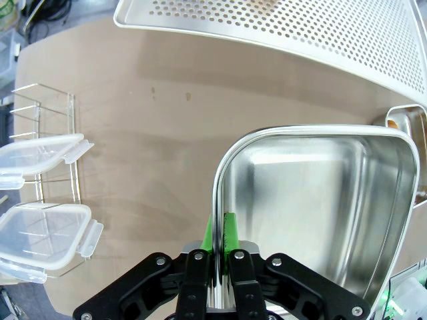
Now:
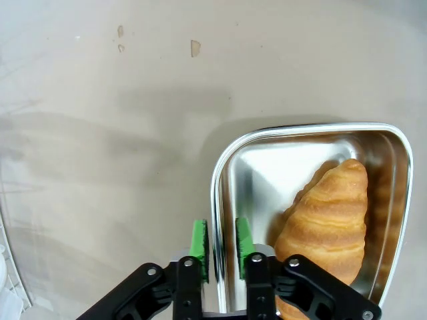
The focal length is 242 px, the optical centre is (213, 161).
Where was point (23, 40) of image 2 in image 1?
[95, 92]
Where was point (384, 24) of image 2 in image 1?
[279, 63]
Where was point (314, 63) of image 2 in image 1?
[240, 94]
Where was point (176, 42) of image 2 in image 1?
[178, 93]
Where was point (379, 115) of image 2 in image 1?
[279, 111]
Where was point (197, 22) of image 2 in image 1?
[186, 83]
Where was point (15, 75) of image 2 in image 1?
[93, 111]
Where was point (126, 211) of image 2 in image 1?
[161, 172]
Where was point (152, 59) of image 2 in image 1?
[169, 102]
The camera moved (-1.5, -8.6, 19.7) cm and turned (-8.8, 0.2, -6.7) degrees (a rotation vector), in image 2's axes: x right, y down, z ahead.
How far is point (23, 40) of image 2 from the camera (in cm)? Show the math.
Match in image 1: (95, 92)
Lens distortion: too large to triangulate
Estimated depth ≈ 14.5 cm
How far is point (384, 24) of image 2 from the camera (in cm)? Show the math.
Match in image 1: (279, 63)
Lens distortion: too large to triangulate
Estimated depth ≈ 14.2 cm
